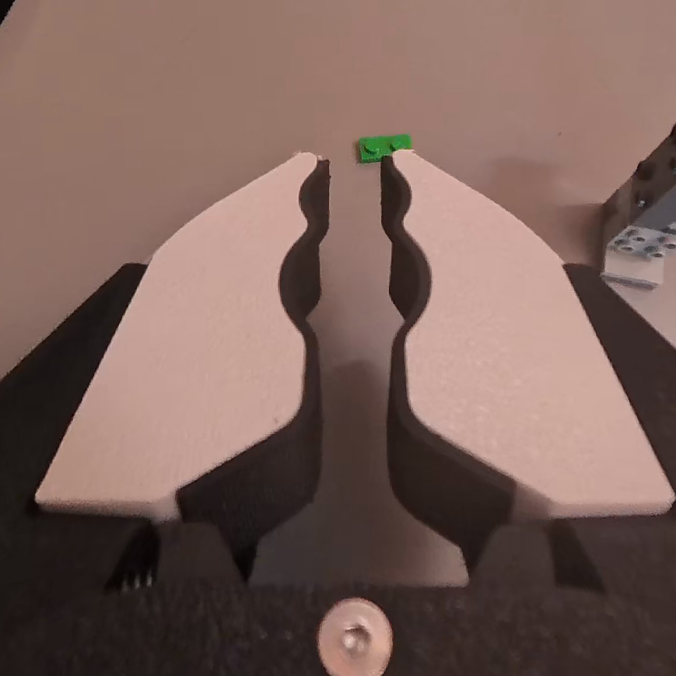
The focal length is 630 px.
nearer item, point 613,277 vs point 218,258:
Point 218,258.
point 16,530 depth from viewpoint:
0.07 m.
depth of point 190,28:
0.20 m.
estimated 3D distance, point 218,258 to point 613,277:
0.12 m.
distance point 405,65 to point 257,418:
0.16 m.
point 148,8 observed depth:
0.20 m.
point 16,530 / point 148,8 distance:
0.19 m.
farther object (point 257,418 | point 405,65):
Point 405,65.
